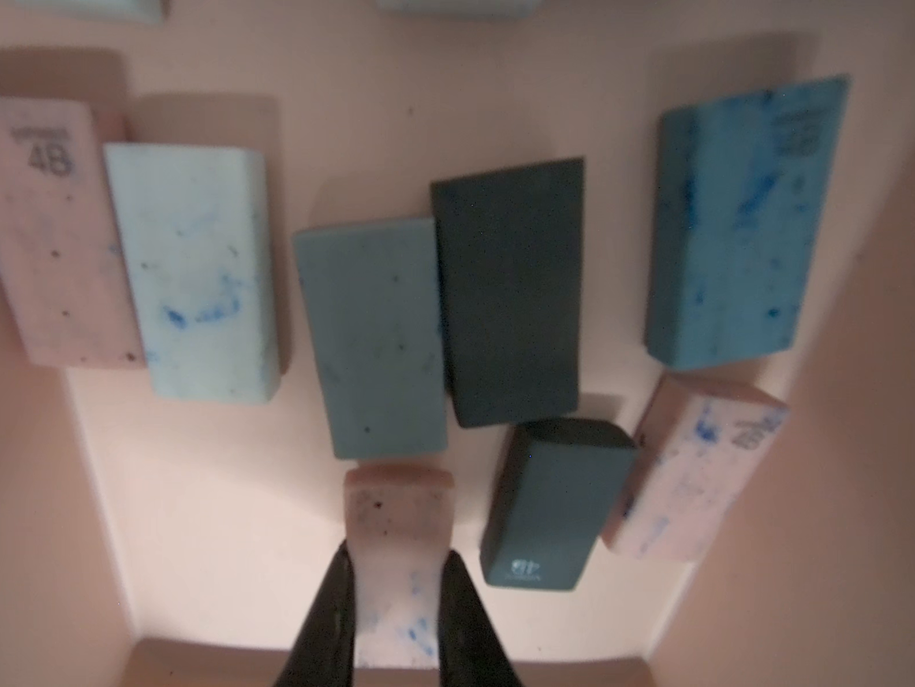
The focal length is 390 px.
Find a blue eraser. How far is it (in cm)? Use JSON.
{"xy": [746, 150], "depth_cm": 6.4}
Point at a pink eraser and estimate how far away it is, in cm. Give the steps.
Position in the image: (26, 145)
Edges: (31, 99), (54, 366)
Size in the image = √((54 - 31)² + (366 - 99)²) = 268 px
True size ≈ 4.6 cm
Distance from the camera = focal length × true size / size in the image = 390 × 4.6 / 268 = 6.7 cm
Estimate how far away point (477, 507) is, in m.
0.107
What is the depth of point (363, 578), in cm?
9.0
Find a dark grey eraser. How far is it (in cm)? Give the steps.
Position in the image: (569, 458)
Edges: (497, 487), (605, 521)
Size in the image = √((605 - 497)² + (521 - 487)²) = 113 px
True size ≈ 2.8 cm
Distance from the camera = focal length × true size / size in the image = 390 × 2.8 / 113 = 9.7 cm
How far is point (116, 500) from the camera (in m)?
0.104
